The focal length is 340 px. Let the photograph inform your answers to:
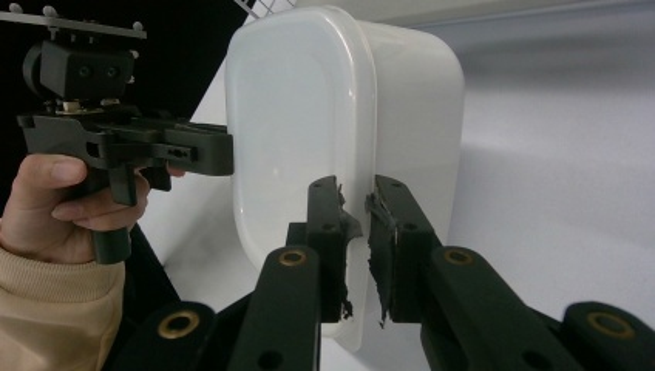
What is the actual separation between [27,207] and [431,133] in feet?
0.809

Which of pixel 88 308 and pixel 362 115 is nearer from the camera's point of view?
pixel 362 115

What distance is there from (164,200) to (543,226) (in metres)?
0.438

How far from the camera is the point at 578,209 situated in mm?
140

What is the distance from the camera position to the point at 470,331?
0.053 metres

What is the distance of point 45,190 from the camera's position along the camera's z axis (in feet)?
0.670

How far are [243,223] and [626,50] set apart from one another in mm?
212

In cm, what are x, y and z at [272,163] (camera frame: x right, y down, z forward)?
(-2.8, -1.1, 17.6)

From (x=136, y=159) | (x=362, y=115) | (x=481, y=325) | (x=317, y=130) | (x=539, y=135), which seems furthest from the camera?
(x=136, y=159)

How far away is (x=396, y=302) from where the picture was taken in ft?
0.259

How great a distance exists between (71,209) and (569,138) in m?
0.290

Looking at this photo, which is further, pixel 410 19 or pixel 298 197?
pixel 410 19

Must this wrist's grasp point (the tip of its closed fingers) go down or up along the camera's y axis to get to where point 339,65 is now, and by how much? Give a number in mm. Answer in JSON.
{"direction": "up", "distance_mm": 43}

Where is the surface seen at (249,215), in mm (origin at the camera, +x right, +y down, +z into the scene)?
(-46, 18, 201)

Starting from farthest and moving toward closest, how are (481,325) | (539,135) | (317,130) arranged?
(539,135) → (317,130) → (481,325)

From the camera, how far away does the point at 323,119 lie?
0.123m

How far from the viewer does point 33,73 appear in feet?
0.663

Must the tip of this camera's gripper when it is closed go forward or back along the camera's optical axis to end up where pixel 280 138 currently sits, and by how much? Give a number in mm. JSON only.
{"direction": "forward", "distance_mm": 54}

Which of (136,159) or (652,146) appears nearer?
(652,146)

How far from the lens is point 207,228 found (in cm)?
34.6

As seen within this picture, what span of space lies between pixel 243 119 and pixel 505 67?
0.151m

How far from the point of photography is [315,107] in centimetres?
12.8

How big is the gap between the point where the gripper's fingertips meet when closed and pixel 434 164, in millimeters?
57

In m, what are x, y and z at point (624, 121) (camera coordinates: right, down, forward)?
(0.125, -0.027, 0.140)

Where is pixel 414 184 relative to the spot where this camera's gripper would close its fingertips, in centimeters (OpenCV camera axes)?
(2.8, -0.7, 3.0)

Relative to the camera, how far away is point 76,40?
0.203 meters
